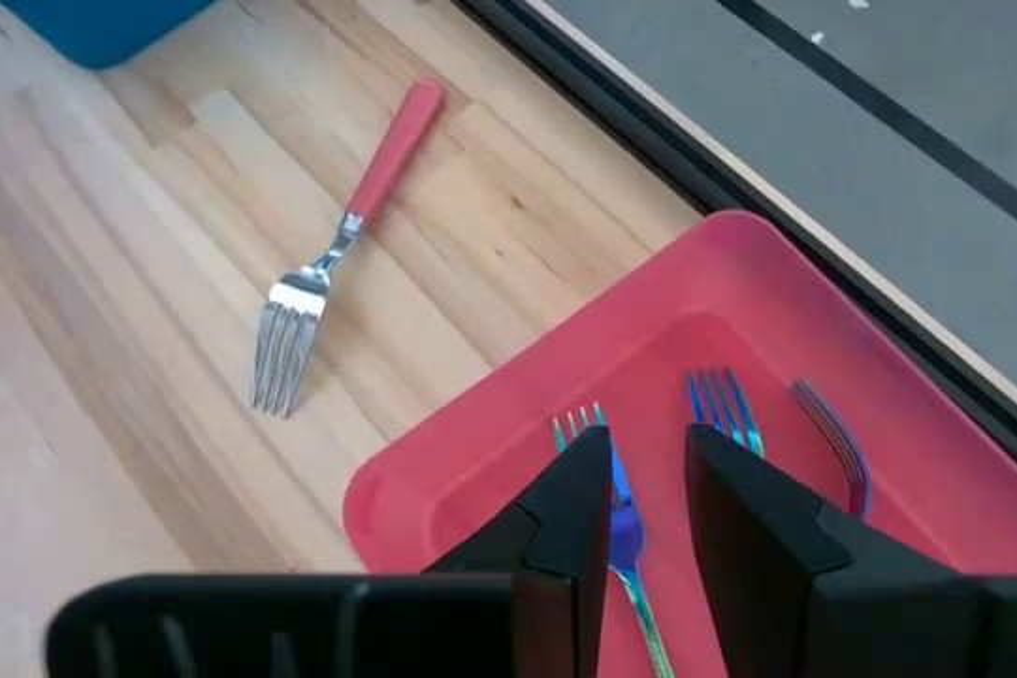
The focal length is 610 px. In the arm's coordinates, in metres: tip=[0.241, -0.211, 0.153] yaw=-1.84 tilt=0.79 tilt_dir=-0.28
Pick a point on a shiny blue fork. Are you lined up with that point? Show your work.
Shiny blue fork: at (658, 650)
Going straight down, the gripper lands at: (618, 543)
Gap right in the image ≈ 0.015 m
Gap up in the image ≈ -0.039 m
Image right, in the arm's axes = (cos(yaw), sin(yaw)) = (cos(-1.84), sin(-1.84)) = (-0.266, -0.964)
Image up, in the arm's axes = (-sin(yaw), cos(yaw)) = (0.964, -0.266)
Move = gap right × image right + gap up × image up = 0.015 × (-0.266, -0.964) + (-0.039) × (0.964, -0.266) = (-0.042, -0.004) m
New position = tip + move = (0.241, -0.211) + (-0.042, -0.004) = (0.199, -0.215) m
Distance to move = √((-0.042)² + (-0.004)²) = 0.042 m
Lined up (within 0.02 m)? 0.042 ≥ 0.02, so no
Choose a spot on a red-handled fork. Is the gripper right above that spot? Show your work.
Red-handled fork: at (296, 298)
Going straight down, the gripper lands at: (618, 543)
Gap right in the image ≈ -0.141 m
Gap up in the image ≈ 0.099 m
Image right, in the arm's axes = (cos(yaw), sin(yaw)) = (cos(-1.84), sin(-1.84)) = (-0.266, -0.964)
Image up, in the arm's axes = (-sin(yaw), cos(yaw)) = (0.964, -0.266)
Move = gap right × image right + gap up × image up = -0.141 × (-0.266, -0.964) + 0.099 × (0.964, -0.266) = (0.133, 0.110) m
New position = tip + move = (0.241, -0.211) + (0.133, 0.110) = (0.374, -0.101) m
Distance to move = √(0.133² + 0.110²) = 0.173 m
Lined up (within 0.02 m)? 0.173 ≥ 0.02, so no
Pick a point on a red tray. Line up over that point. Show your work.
Red tray: at (727, 302)
Going straight down, the gripper lands at: (618, 543)
Gap right in the image ≈ 0.052 m
Gap up in the image ≈ 0.108 m
Image right, in the arm's axes = (cos(yaw), sin(yaw)) = (cos(-1.84), sin(-1.84)) = (-0.266, -0.964)
Image up, in the arm's axes = (-sin(yaw), cos(yaw)) = (0.964, -0.266)
Move = gap right × image right + gap up × image up = 0.052 × (-0.266, -0.964) + 0.108 × (0.964, -0.266) = (0.090, -0.079) m
New position = tip + move = (0.241, -0.211) + (0.090, -0.079) = (0.331, -0.290) m
Distance to move = √(0.090² + (-0.079)²) = 0.120 m
Lined up to begin with (within 0.02 m)? 0.120 ≥ 0.02, so no
